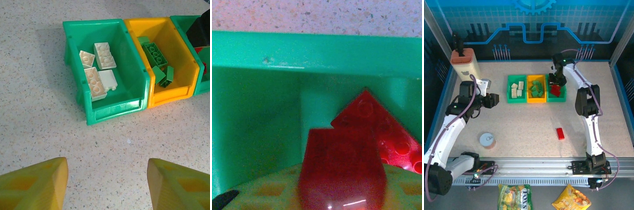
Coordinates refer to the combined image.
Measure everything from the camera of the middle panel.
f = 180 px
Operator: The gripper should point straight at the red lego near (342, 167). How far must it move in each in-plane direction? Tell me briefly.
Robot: Shift 0.0 cm to the right and 2.0 cm up.
